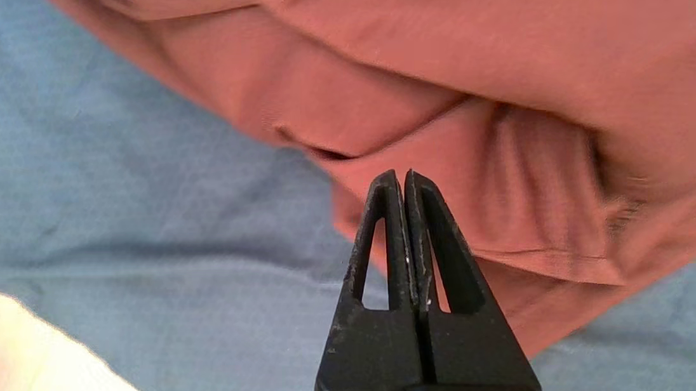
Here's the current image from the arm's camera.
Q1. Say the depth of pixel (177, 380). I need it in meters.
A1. 0.246

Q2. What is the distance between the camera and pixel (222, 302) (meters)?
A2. 0.230

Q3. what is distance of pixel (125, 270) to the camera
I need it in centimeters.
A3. 23.2

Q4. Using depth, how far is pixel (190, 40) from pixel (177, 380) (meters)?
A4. 0.191

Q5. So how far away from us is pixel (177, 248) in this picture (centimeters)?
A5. 22.5

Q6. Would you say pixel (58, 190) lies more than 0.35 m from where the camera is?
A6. no

